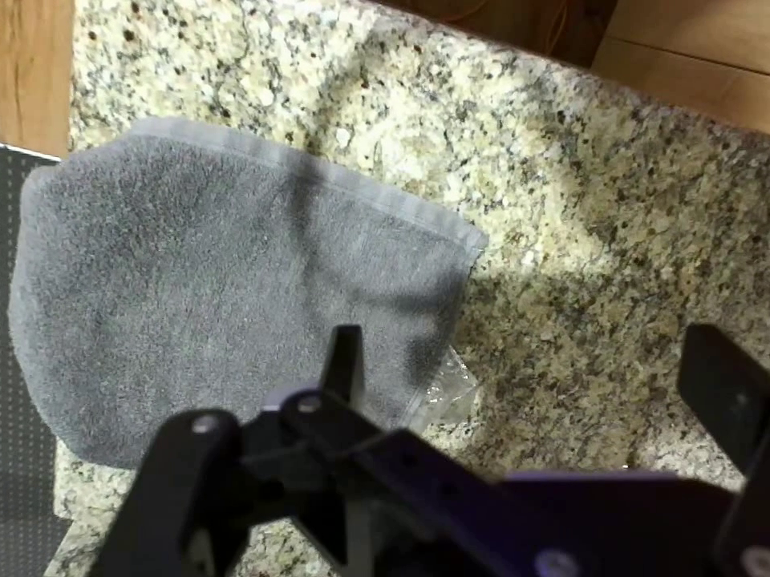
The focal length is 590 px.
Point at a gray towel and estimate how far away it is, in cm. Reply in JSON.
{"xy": [210, 245], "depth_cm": 41.4}
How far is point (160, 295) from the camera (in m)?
0.43
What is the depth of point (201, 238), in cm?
41.0
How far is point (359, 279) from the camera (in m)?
0.44
